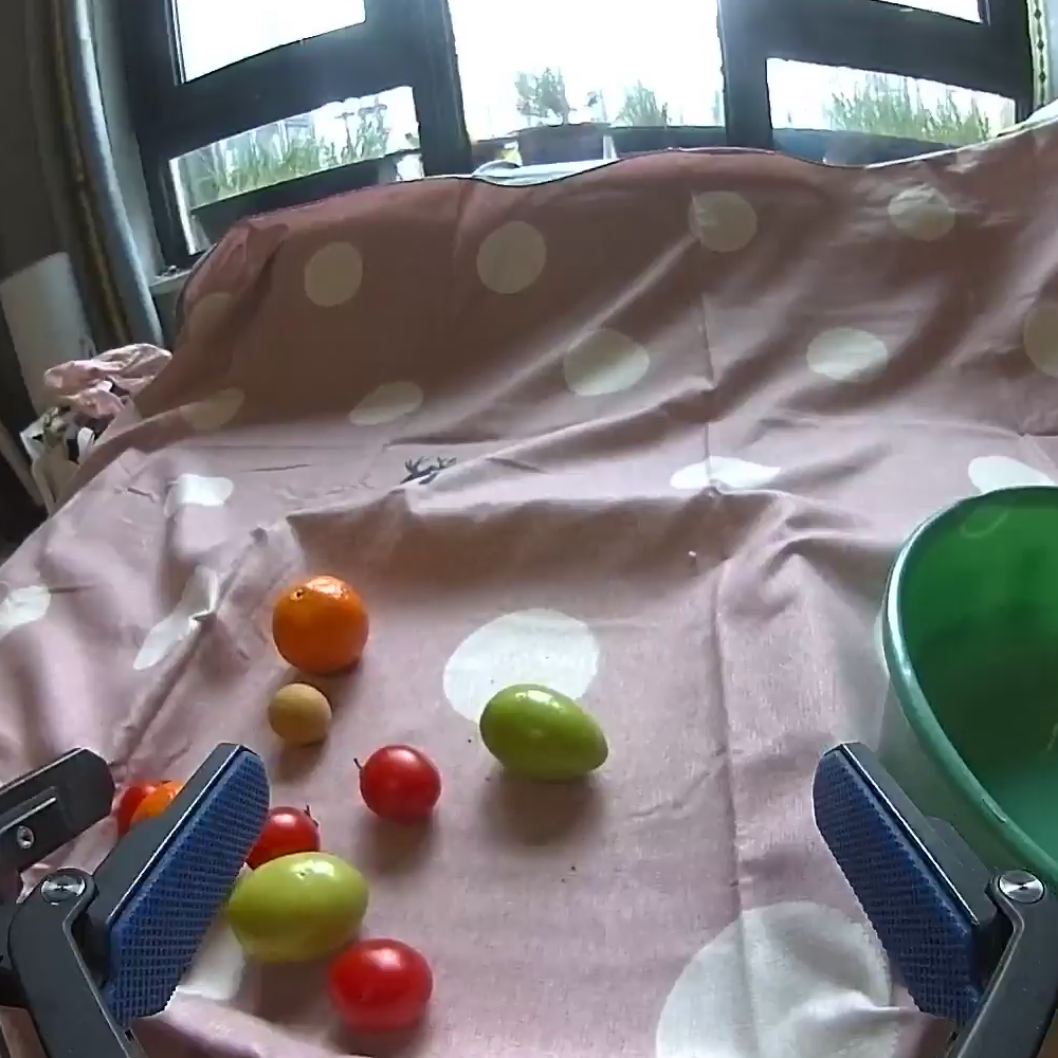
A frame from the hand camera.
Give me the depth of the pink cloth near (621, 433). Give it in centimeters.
43.1 cm
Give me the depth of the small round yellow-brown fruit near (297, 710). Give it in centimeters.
25.2 cm
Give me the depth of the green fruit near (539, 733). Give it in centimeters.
22.1 cm
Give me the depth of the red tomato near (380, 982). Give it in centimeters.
14.9 cm
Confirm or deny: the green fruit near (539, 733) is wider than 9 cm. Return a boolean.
false
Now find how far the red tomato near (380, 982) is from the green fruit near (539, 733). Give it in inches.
4.0 in
